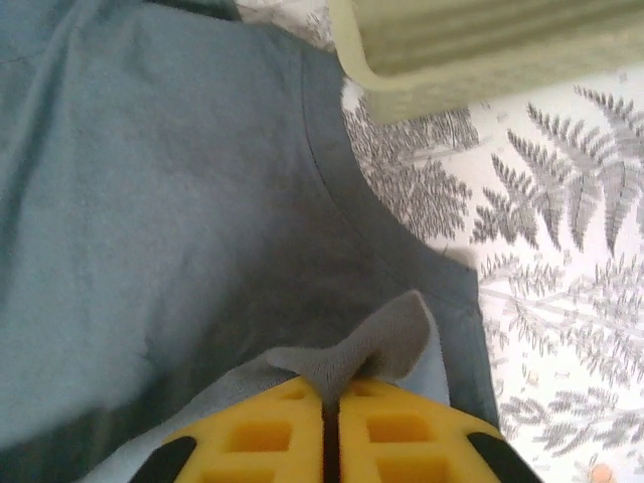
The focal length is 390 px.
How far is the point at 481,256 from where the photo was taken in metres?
0.238

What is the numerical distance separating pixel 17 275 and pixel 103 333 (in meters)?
0.074

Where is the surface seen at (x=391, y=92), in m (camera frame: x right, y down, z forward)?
(0.029, -0.064, 0.167)

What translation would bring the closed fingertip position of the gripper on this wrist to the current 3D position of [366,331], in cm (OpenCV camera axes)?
(0.9, -1.3, 0.4)

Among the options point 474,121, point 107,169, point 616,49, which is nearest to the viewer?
point 616,49

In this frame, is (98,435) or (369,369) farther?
(98,435)

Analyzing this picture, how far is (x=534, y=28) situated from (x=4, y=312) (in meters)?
0.391

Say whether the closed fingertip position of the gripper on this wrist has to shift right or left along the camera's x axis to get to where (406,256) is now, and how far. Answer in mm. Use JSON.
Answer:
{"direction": "right", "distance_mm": 49}

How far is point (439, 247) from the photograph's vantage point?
241 mm

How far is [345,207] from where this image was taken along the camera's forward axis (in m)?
0.246

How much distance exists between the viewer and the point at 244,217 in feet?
0.827

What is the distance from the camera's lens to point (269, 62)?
25.3 cm

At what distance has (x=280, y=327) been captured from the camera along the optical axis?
24.7 cm

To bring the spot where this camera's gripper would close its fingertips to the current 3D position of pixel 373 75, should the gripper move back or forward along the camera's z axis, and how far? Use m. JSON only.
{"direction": "forward", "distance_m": 0.072}

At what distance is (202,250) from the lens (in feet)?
0.834

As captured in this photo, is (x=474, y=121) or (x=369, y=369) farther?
(x=474, y=121)

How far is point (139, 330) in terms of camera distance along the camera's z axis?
25.6 centimetres

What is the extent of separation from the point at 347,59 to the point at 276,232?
11.8cm

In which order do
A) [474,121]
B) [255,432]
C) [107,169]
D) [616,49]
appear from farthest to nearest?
[107,169] > [474,121] > [616,49] > [255,432]

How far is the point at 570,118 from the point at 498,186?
0.059 m

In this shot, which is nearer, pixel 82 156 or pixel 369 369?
pixel 369 369

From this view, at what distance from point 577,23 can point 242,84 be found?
21.0cm

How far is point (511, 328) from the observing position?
23.5 cm

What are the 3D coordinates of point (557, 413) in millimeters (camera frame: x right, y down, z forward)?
(139, 102, 231)

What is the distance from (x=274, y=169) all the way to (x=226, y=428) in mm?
201

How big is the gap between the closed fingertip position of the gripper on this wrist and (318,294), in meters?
0.153

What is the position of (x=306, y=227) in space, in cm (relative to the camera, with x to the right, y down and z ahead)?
(-1.2, -0.8, 24.8)
